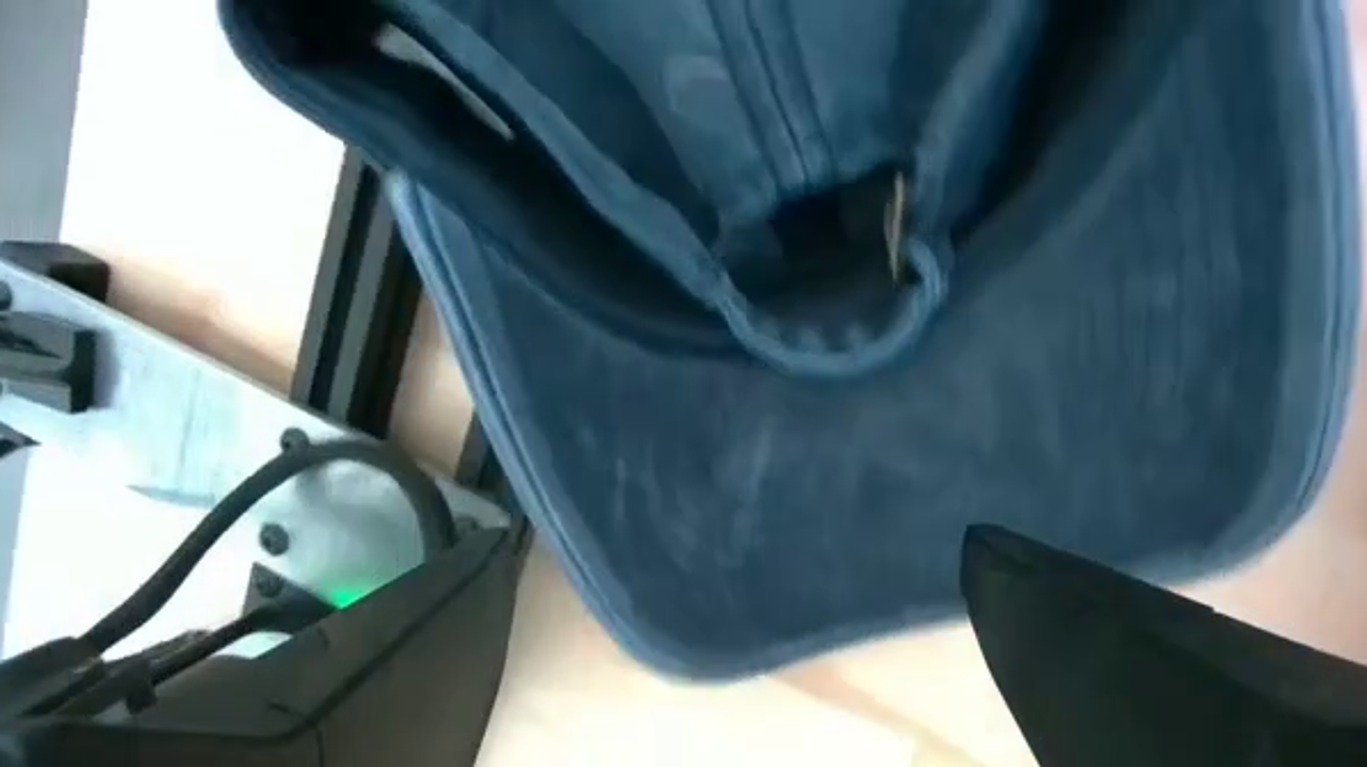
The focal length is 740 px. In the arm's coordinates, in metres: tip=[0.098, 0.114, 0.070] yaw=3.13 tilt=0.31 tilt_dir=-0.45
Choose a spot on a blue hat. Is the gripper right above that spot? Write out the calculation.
Blue hat: at (891, 264)
Going straight down, the gripper lands at: (780, 453)
Gap right in the picture ≈ 0.022 m
Gap up in the picture ≈ 0.040 m
Picture right, in the arm's axes = (cos(yaw), sin(yaw)) = (cos(3.13), sin(3.13)) = (-1.000, 0.012)
Picture up, in the arm's axes = (-sin(yaw), cos(yaw)) = (-0.012, -1.000)
Move = gap right · picture right + gap up · picture up = 0.022 · (-1.000, 0.012) + 0.040 · (-0.012, -1.000) = (-0.022, -0.040) m
Target = tip + move = (0.098, 0.114) + (-0.022, -0.040) = (0.076, 0.074) m
Length of the move = √((-0.022)² + (-0.040)²) = 0.046 m
Lined up (within 0.02 m)? 0.046 ≥ 0.02, so no
